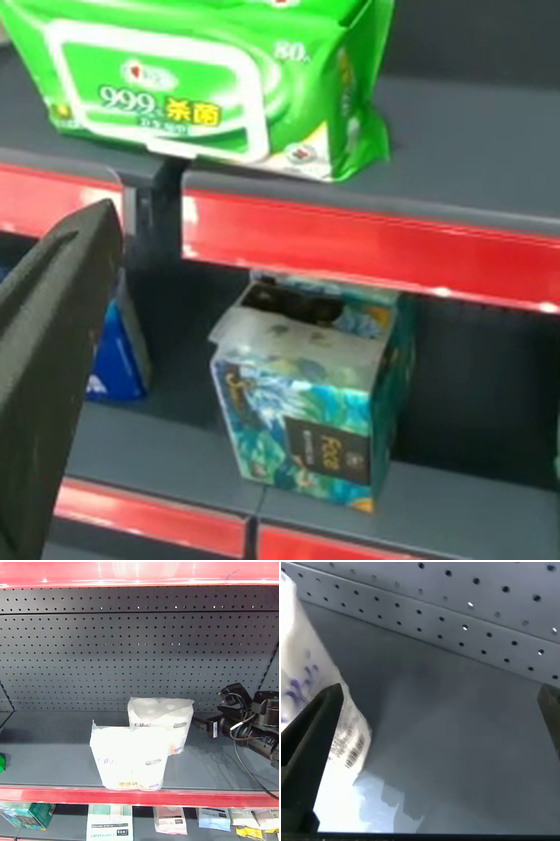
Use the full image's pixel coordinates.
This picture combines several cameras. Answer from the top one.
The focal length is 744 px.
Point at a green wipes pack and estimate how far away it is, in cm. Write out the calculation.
Position in the image: (186, 40)
Edges: (4, 27), (378, 75)
Size in pixels = √((378 − 4)² + (75 − 27)²) = 377 px
True size ≈ 19.2 cm
Distance from the camera = focal length × true size ÷ size in pixels = 744 × 19.2 ÷ 377 = 37.9 cm
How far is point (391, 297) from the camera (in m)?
0.631
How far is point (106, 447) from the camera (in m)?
0.747
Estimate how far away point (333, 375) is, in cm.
56.3
